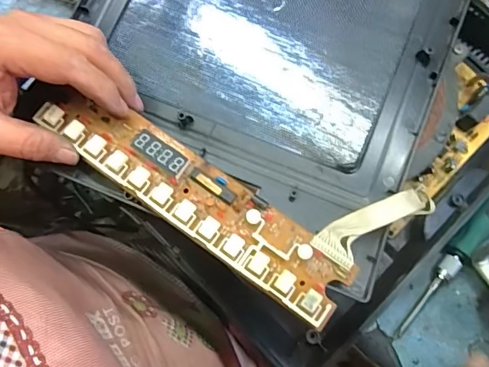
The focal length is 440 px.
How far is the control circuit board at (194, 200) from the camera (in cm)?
30.5
